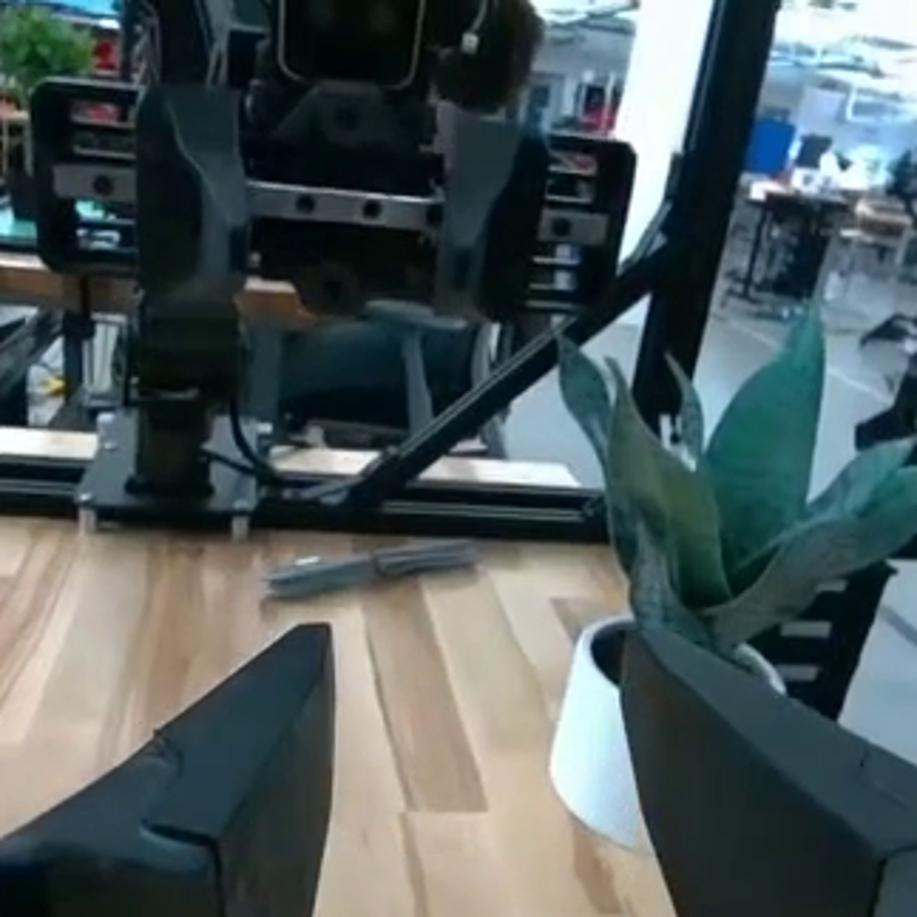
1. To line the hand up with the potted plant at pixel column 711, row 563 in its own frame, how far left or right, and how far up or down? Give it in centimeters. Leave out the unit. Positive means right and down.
+11.1, +9.5
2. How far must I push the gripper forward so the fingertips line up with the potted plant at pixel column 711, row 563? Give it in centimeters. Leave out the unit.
25.7
